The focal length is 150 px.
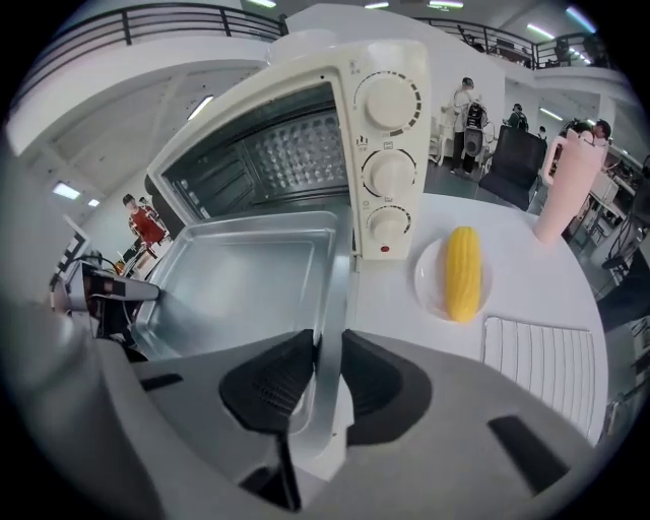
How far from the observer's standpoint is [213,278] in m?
0.154

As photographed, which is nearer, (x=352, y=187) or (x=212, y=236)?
(x=352, y=187)

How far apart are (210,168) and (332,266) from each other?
37.5cm

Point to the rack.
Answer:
(544, 365)

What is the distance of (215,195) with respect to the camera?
300 mm

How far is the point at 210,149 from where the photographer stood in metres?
0.199

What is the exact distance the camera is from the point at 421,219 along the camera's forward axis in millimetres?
304

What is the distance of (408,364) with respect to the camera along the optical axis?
5.5 centimetres

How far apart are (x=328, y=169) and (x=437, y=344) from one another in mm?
429

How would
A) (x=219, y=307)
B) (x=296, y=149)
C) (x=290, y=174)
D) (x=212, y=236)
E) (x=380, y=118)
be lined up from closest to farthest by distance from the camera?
(x=380, y=118) < (x=219, y=307) < (x=212, y=236) < (x=296, y=149) < (x=290, y=174)

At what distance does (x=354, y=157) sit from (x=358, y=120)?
3.4cm

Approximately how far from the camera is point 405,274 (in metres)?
0.221

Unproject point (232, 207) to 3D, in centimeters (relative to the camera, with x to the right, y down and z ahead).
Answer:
(-24.4, -12.2, 34.9)

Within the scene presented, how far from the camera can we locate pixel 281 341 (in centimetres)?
8.3

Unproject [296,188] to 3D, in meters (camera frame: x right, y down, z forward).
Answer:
(-0.091, -0.202, 0.436)

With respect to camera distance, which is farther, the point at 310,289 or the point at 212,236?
the point at 212,236

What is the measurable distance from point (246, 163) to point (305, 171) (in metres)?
0.180

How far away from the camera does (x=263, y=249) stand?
159 mm
